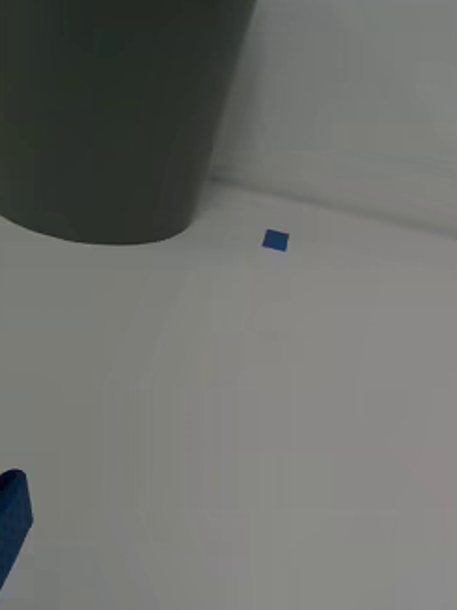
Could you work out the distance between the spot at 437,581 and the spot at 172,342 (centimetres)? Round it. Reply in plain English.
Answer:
A straight line from the spot at 437,581 to the spot at 172,342 would be 19 cm long.
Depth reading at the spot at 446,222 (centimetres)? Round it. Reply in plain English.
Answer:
From the viewpoint of this photo, the spot at 446,222 is 68 cm away.
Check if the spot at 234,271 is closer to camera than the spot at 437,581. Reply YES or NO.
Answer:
NO.
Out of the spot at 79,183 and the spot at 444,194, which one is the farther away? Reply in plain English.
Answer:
Ranking the spot at 79,183 and the spot at 444,194 by depth, the farther comes out as the spot at 444,194.
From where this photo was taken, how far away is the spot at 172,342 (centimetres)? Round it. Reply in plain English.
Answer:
From the lens, the spot at 172,342 is about 42 cm away.
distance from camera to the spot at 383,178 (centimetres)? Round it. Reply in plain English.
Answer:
The depth at the spot at 383,178 is 67 cm.
